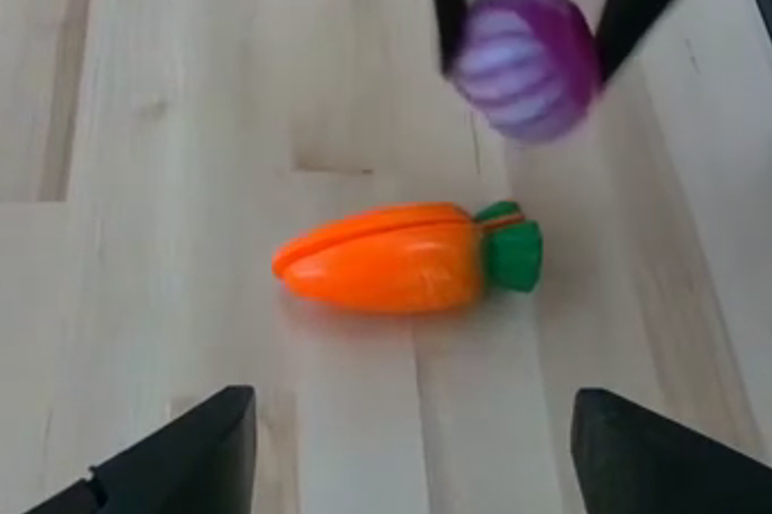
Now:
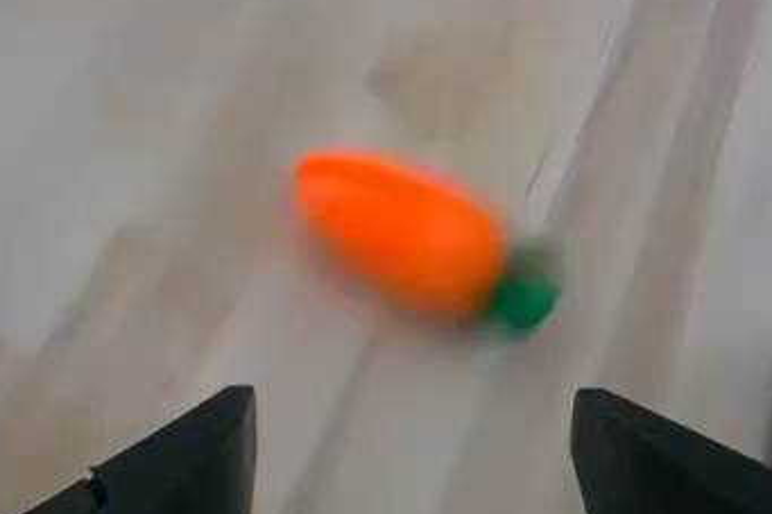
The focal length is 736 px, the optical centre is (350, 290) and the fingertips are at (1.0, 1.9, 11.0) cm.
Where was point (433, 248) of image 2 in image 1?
[418, 264]
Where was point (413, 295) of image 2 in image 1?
[425, 309]
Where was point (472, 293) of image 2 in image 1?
[469, 281]
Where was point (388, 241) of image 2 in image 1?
[374, 280]
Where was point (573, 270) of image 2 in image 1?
[556, 206]
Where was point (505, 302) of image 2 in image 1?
[501, 275]
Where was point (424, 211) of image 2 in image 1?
[394, 240]
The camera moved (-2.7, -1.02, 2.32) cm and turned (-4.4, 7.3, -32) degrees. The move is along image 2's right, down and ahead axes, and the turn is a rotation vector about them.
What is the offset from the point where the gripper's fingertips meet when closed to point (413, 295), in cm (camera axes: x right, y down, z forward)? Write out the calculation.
In image 1: (425, 309)
Lens distortion: small
With the camera's turn undone = (425, 309) rotated by (4.4, -7.3, 32) degrees = (330, 267)
Parallax in x = 330 - 413 = -83 px
Pixels from centre = 330 - 350 = -20 px
Depth = (focal length × move right - pixels from centre × move ahead) / parallax = (736 × (-2.7) - (-20) × 2.32) / (-83) = (-1987.2 - (-46.4)) / (-83) = -1940.8 / (-83) = 23.4 cm
Right of the camera = (x - centre x) × depth / focal length = (413 - 350) × 23.4 / 736 = 2.0 cm
Down from the camera = (y - centre y) × depth / focal length = (295 - 290) × 23.4 / 736 = 0.2 cm
Offset = (right, down, depth) - fingertips = (2.0, 0.2, 23.4) - (1.0, 1.9, 11.0) = (1.0, -1.7, 12.4) cm
Between the fingers? no
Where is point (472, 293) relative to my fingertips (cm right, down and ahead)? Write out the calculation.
In image 1: (469, 281)
Lens distortion: small
With the camera's turn undone = (469, 281) rotated by (4.4, -7.3, 32) degrees = (381, 266)
Parallax in x = 381 - 472 = -91 px
Pixels from centre = 381 - 350 = 31 px
Depth = (focal length × move right - pixels from centre × move ahead) / parallax = (736 × (-2.7) - 31 × 2.32) / (-91) = (-1987.2 - 71.92) / (-91) = -2059.12 / (-91) = 22.6 cm
Right of the camera = (x - centre x) × depth / focal length = (472 - 350) × 22.6 / 736 = 3.7 cm
Down from the camera = (y - centre y) × depth / focal length = (293 - 290) × 22.6 / 736 = 0.1 cm
Offset = (right, down, depth) - fingertips = (3.7, 0.1, 22.6) - (1.0, 1.9, 11.0) = (2.7, -1.8, 11.6) cm
Between the fingers? no
